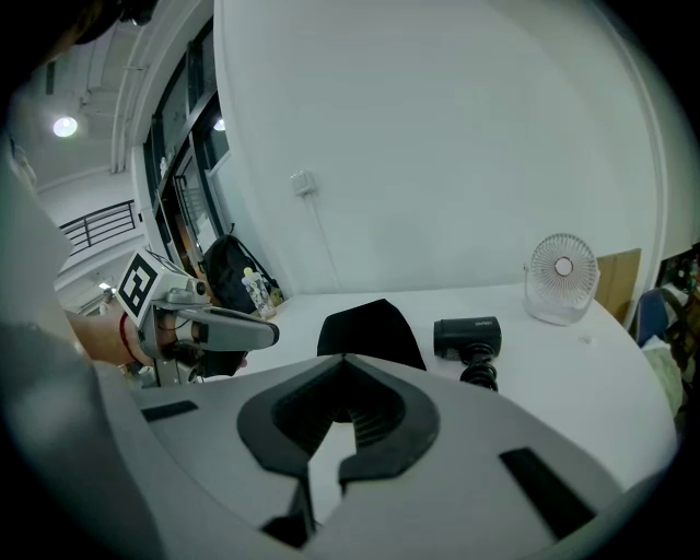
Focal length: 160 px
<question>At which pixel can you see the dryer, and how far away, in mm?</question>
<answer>(467, 338), 230 mm</answer>
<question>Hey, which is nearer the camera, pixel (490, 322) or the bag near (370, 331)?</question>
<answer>Pixel (490, 322).</answer>
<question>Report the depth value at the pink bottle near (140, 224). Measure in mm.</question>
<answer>Not visible.</answer>
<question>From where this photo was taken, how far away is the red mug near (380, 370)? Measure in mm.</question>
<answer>Not in frame.</answer>
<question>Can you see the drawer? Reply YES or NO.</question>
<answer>NO.</answer>
